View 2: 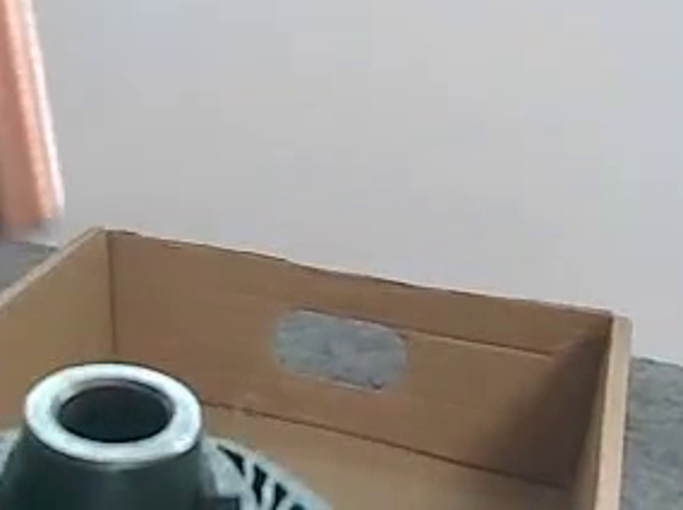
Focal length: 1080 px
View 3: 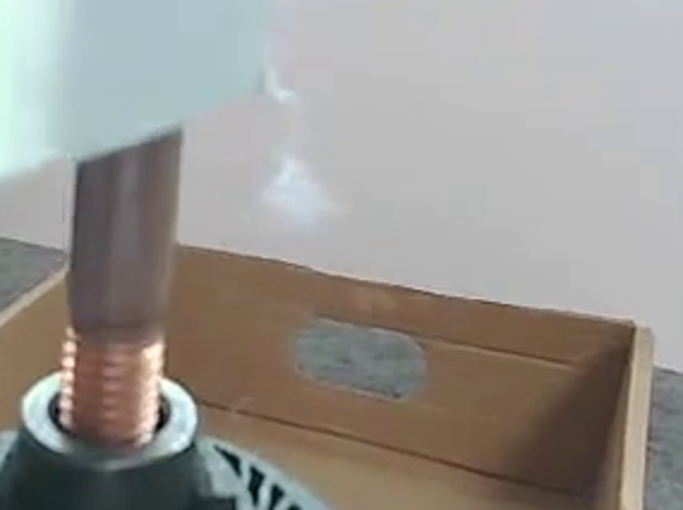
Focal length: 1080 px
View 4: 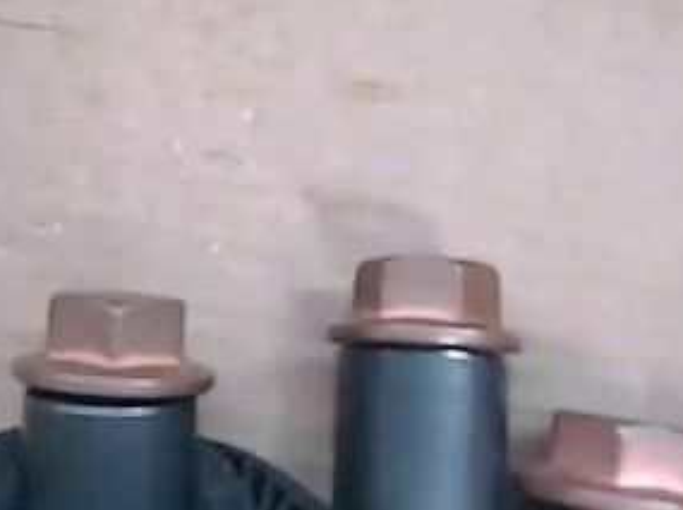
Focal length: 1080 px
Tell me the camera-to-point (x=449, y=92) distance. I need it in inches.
5 inches
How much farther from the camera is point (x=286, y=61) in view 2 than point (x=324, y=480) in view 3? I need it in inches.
4 inches
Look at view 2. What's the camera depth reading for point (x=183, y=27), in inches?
19 inches
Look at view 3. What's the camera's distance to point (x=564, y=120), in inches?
17 inches
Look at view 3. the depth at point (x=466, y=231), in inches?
19 inches
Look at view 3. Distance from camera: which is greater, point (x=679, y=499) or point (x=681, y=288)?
point (x=681, y=288)
